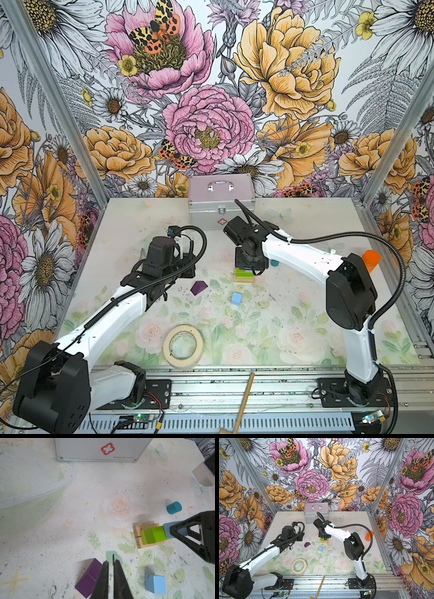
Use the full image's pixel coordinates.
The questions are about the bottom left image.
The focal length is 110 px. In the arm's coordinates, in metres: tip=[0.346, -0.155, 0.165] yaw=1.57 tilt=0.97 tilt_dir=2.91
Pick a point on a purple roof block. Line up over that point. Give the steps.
Purple roof block: pixel (89, 578)
Going straight down, the gripper lands at: (85, 566)
Error right in the picture ≈ 0.005 m
Error up in the picture ≈ -0.016 m
Picture right, in the arm's axes = (cos(yaw), sin(yaw)) = (cos(1.57), sin(1.57)) = (0.001, 1.000)
Picture up, in the arm's axes = (-sin(yaw), cos(yaw)) = (-1.000, 0.001)
Move = error right × picture right + error up × picture up = 0.005 × (0.001, 1.000) + (-0.016) × (-1.000, 0.001) = (0.016, 0.005) m
Goal = tip + move = (0.346, -0.155) + (0.016, 0.005) = (0.362, -0.150) m
Length of the move = √(0.016² + 0.005²) = 0.017 m
Lined up before the move (within 0.02 m)? 0.017 < 0.02, so yes
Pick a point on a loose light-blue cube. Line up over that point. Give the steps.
Loose light-blue cube: pixel (155, 584)
Going straight down, the gripper lands at: (85, 566)
Error right in the picture ≈ 0.139 m
Error up in the picture ≈ -0.031 m
Picture right, in the arm's axes = (cos(yaw), sin(yaw)) = (cos(1.57), sin(1.57)) = (0.001, 1.000)
Picture up, in the arm's axes = (-sin(yaw), cos(yaw)) = (-1.000, 0.001)
Move = error right × picture right + error up × picture up = 0.139 × (0.001, 1.000) + (-0.031) × (-1.000, 0.001) = (0.031, 0.139) m
Goal = tip + move = (0.346, -0.155) + (0.031, 0.139) = (0.377, -0.016) m
Length of the move = √(0.031² + 0.139²) = 0.142 m
Lined up before the move (within 0.02 m)? 0.142 ≥ 0.02, so no
